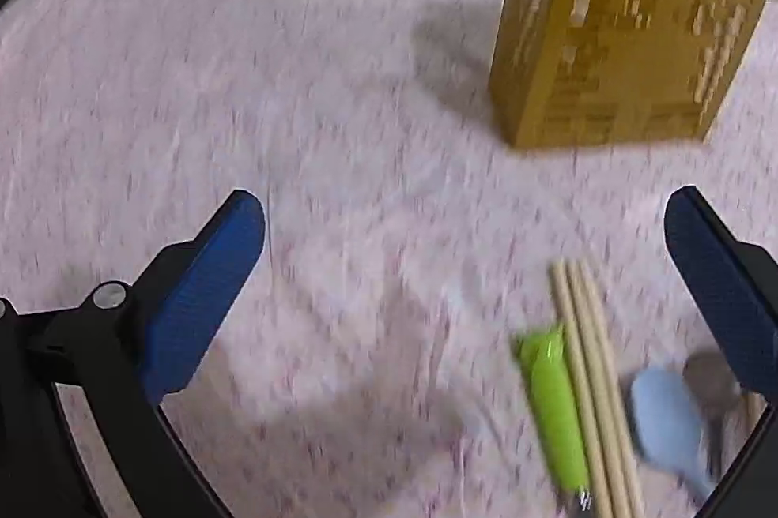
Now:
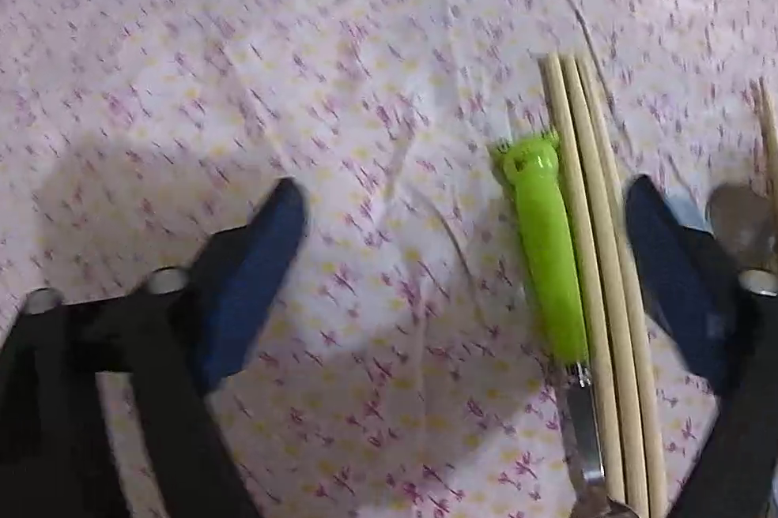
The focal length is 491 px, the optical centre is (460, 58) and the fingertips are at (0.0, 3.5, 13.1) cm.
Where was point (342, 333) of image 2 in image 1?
[400, 478]
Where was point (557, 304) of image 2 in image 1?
[564, 450]
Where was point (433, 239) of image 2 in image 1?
[467, 407]
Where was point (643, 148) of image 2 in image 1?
[631, 329]
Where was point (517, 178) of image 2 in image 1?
[531, 360]
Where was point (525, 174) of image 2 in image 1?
[537, 356]
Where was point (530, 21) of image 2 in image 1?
[538, 234]
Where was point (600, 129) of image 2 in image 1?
[596, 317]
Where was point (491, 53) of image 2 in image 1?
[507, 263]
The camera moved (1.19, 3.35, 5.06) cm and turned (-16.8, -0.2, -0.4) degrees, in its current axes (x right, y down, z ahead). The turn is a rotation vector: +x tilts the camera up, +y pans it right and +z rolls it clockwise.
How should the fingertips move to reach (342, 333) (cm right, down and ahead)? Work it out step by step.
In image 1: (400, 478)
Lens distortion: large, but it has little effect on this depth
With the camera's turn undone = (400, 478) rotated by (16.8, 0.2, 0.4) degrees = (410, 274)
Disparity in x = 410 - 342 = 68 px
Pixels from centre = 410 - 460 = -50 px
Depth = (focal length * move right - pixels from centre * move ahead) / disparity = (491 * 1.19 - (-50) * 5.06) / 68 = (584.29 - (-253)) / 68 = 837.29 / 68 = 12.3 cm
Right of the camera: about -3.4 cm
Down from the camera: about 8.0 cm
Offset = (right, down, depth) - fingertips = (-3.4, 8.0, 12.3) - (0.0, 3.5, 13.1) = (-3.4, 4.5, -0.8) cm
Would the fingertips close on that exact spot? no
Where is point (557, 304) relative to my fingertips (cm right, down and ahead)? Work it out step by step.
In image 1: (564, 450)
Lens distortion: too large to triangulate
Depth: about 13.4 cm
Right of the camera: about 2.9 cm
Down from the camera: about 7.5 cm
Offset = (right, down, depth) - fingertips = (2.9, 7.5, 13.4) - (0.0, 3.5, 13.1) = (2.9, 4.0, 0.3) cm
Would the fingertips close on that exact spot? no
